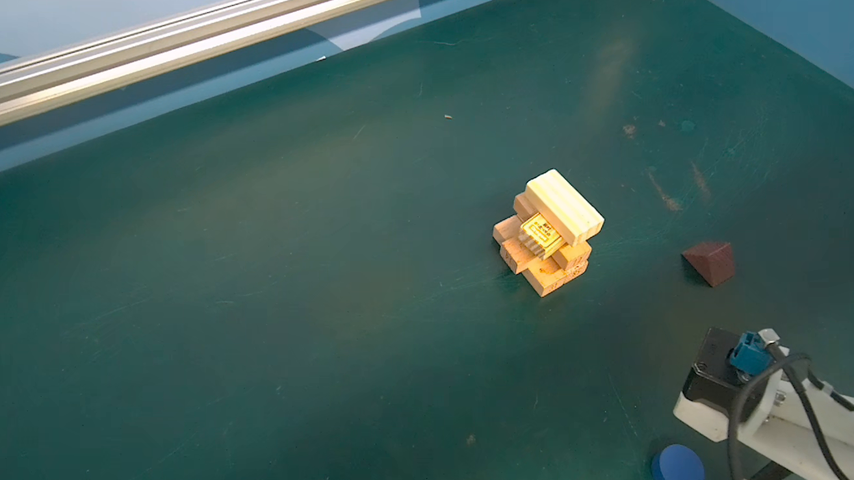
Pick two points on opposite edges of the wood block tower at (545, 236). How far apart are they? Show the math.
True size ≈ 7.8 cm
Edge pixels: (512, 270), (584, 199)
Size in the image = √((584 − 512)² + (270 − 199)²) = 101 px
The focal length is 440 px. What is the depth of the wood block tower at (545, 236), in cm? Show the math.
Distance = focal length × true size / size in the image = 440 × 7.8 / 101 = 34.0 cm
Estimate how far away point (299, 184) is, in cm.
42.5
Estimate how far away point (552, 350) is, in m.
0.35
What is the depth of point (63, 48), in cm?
37.7
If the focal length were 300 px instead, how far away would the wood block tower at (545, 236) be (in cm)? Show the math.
Distance = focal length × true size / size in the image = 300 × 7.8 / 101 = 23.2 cm
